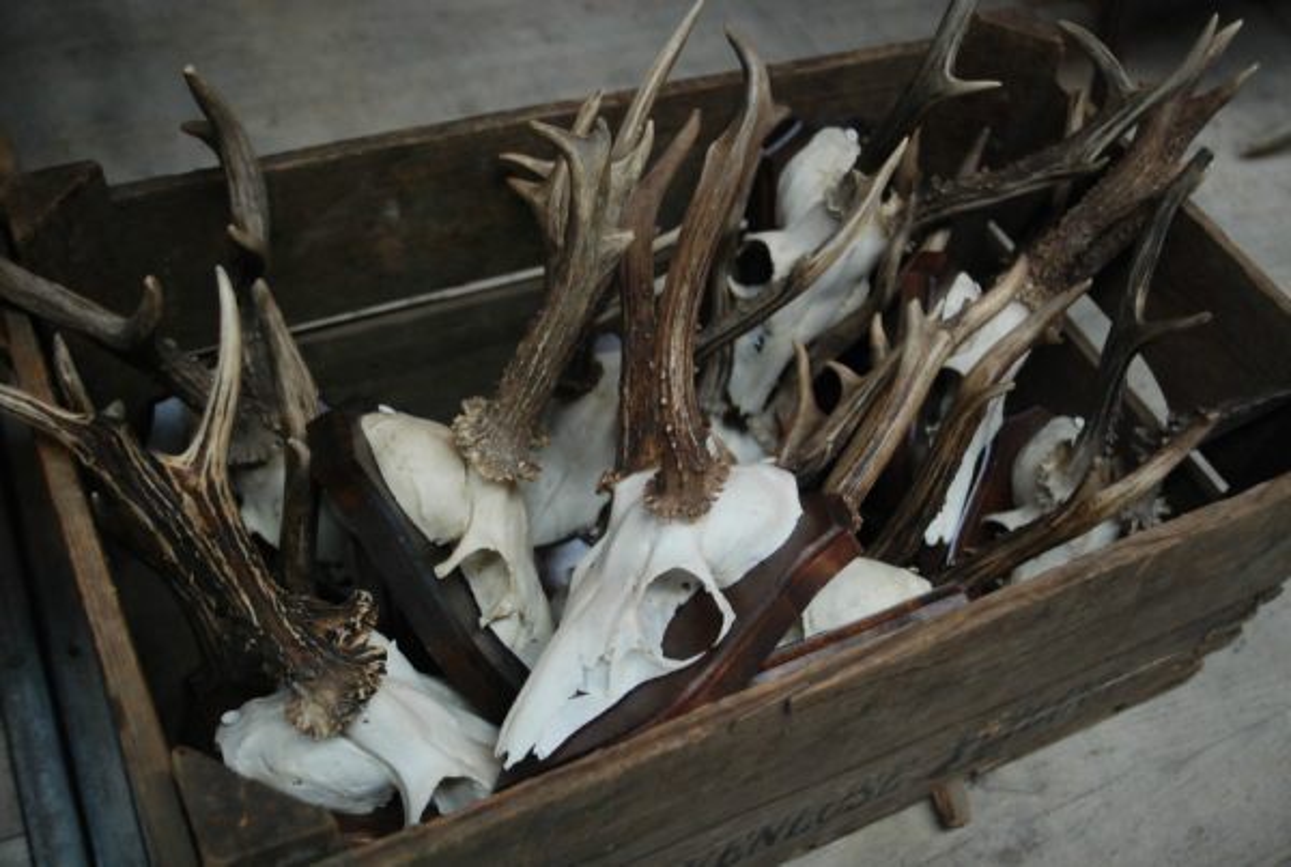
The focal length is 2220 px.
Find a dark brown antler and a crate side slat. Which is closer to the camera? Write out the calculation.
Dark brown antler: pixel (685, 297), depth ≈ 95.6 cm
Crate side slat: pixel (474, 211), depth ≈ 115.9 cm
Compare the depths: 95.6 < 115.9
Closer to the camera: dark brown antler
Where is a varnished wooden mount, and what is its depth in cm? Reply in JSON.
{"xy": [736, 646], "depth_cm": 89.0}
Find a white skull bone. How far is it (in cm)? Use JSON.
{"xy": [644, 601], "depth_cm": 91.1}
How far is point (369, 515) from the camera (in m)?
0.91
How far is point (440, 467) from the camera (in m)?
0.93
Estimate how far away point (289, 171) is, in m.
1.09
